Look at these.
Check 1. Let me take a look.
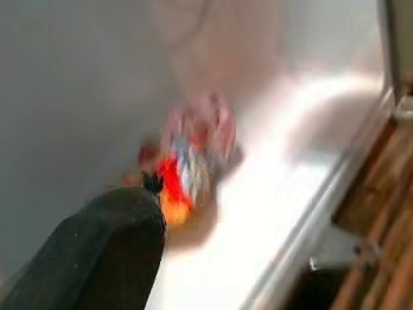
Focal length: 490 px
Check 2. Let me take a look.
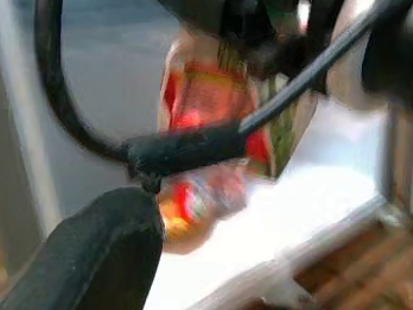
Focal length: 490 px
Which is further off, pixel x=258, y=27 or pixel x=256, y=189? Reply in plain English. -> Pixel x=256, y=189 is further.
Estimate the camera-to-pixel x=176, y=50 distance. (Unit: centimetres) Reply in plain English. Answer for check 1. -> Estimated at 46.1 cm.
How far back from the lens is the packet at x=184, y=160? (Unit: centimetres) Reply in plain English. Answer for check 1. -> That's 31.6 cm.
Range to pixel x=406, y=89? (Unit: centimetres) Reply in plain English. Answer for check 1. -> 44.6 cm or so.
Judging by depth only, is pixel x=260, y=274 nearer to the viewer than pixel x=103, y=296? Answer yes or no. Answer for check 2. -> no
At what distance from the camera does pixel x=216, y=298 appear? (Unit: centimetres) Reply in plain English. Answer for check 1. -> Its depth is about 27.6 cm.
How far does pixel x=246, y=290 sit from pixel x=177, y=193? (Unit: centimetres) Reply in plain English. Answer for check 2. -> The distance is about 10.0 cm.
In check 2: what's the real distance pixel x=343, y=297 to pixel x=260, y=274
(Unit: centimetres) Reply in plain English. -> Roughly 9.1 cm in a straight line.
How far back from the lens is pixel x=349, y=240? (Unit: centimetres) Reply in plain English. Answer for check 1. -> Roughly 33.6 cm.
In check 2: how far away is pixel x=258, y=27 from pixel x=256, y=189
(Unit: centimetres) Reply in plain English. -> roughly 36.3 cm
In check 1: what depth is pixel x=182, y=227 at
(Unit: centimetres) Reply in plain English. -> Approximately 32.5 cm.
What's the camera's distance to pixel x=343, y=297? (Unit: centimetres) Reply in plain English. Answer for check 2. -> It's 43.2 cm away.
